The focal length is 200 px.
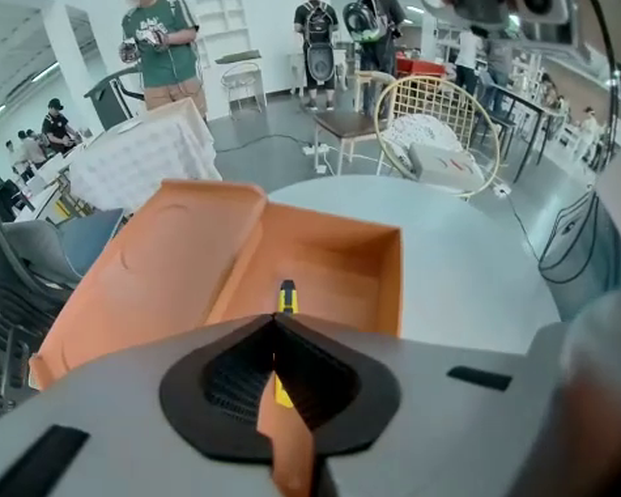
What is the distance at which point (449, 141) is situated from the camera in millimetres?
707

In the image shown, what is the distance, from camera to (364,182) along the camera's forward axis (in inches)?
11.54

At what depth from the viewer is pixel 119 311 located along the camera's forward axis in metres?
0.111

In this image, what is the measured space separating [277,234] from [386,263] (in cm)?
11.0

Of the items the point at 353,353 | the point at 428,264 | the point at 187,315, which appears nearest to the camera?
the point at 353,353

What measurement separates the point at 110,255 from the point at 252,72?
330.7cm

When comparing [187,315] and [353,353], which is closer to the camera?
[353,353]

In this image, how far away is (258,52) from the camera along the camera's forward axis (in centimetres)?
194.8

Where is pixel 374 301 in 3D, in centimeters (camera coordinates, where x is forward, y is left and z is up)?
(18.3, -5.9, -4.9)

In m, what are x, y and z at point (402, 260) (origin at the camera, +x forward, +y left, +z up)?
(0.147, -0.069, -0.010)

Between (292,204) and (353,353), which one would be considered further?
(292,204)

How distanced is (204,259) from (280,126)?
2.358 metres

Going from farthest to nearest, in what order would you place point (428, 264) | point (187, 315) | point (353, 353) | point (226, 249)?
1. point (428, 264)
2. point (226, 249)
3. point (187, 315)
4. point (353, 353)

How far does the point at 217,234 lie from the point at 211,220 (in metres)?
0.018

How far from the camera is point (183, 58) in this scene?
0.725 metres

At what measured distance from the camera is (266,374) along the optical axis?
105 millimetres

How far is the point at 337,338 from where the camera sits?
0.277 feet

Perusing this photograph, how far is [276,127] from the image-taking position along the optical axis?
78.11 inches

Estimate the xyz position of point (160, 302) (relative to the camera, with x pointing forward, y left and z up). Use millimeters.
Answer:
(120, 109, -45)

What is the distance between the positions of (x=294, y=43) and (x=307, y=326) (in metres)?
3.918

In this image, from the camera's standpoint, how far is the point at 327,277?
195mm

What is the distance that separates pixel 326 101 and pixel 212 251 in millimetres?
3020

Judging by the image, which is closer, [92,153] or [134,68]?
[92,153]
